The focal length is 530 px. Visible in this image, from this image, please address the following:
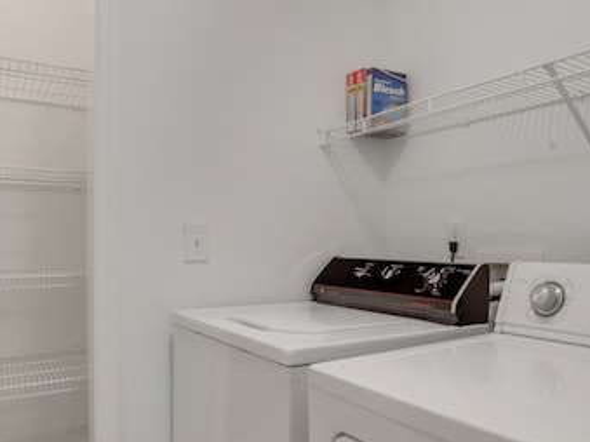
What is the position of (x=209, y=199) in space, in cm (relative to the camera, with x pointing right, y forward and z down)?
(-29, 187, -7)

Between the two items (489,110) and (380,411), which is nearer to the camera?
(380,411)

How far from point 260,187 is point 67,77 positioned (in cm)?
110

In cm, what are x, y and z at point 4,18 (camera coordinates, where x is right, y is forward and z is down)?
(-121, 240, -85)

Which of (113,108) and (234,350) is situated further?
(113,108)

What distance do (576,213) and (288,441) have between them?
3.45 feet

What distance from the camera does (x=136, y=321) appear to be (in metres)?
1.72

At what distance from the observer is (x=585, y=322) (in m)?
1.15

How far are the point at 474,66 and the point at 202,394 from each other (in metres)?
1.40

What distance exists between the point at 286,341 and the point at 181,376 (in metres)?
0.63

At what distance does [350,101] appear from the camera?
6.87 ft

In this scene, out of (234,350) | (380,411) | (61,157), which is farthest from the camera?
(61,157)

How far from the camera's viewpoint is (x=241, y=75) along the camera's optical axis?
195cm

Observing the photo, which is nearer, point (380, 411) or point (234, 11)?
point (380, 411)

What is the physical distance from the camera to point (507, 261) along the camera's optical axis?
1646mm

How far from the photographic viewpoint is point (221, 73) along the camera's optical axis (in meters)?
1.92

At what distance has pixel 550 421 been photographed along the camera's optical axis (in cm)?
67

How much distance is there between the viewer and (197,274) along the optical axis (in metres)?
1.83

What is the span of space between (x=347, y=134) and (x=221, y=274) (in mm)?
715

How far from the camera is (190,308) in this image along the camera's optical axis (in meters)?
1.79

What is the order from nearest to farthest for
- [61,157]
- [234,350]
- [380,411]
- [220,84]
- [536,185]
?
[380,411] → [234,350] → [536,185] → [220,84] → [61,157]

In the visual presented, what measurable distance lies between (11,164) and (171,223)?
1024 mm

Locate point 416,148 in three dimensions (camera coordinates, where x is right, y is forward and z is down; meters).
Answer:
(0.50, 2.10, -0.29)
